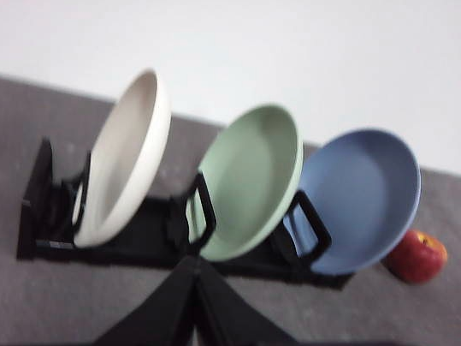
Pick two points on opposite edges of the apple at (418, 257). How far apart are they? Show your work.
Actual size ≈ 7.9 cm
Endpoints: (399, 279), (435, 238)
Size in the image = √((435 - 399)² + (279 - 238)²) = 55 px
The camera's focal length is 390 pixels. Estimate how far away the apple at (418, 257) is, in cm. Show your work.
Depth = focal length × actual size / size in the image = 390 × 7.9 / 55 = 56.0 cm
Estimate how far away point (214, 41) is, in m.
0.707
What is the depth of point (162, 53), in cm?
70.8
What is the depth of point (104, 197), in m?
0.430
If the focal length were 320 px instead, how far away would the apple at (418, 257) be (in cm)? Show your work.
Depth = focal length × actual size / size in the image = 320 × 7.9 / 55 = 46.0 cm
